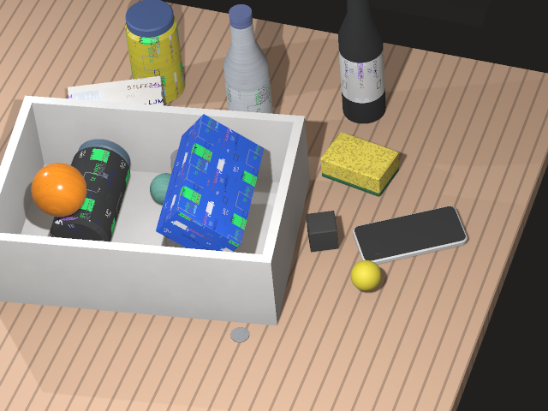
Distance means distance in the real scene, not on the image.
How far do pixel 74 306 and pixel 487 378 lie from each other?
1037mm

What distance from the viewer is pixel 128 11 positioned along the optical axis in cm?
314.2

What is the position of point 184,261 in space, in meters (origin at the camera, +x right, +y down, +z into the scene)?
(-0.112, 0.070, 2.863)

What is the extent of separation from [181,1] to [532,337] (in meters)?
1.08

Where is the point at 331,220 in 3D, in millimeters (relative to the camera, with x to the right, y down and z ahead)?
(75, 20, 2993)

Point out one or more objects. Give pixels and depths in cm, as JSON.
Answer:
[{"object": "ball", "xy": [366, 275], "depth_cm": 292.6}, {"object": "coin", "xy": [240, 334], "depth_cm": 291.6}]

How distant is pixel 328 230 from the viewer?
9.779 feet

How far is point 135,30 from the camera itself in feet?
10.24

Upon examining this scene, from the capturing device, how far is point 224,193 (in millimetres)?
2922

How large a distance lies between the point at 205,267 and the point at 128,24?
0.43 m

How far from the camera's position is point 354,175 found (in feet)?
10.04

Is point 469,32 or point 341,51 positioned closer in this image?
point 341,51

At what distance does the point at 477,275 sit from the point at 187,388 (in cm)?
40.7

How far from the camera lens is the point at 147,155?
3099 mm

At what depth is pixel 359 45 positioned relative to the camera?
306.1 cm

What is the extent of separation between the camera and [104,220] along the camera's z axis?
2.98 metres

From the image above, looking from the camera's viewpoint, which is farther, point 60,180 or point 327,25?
point 327,25
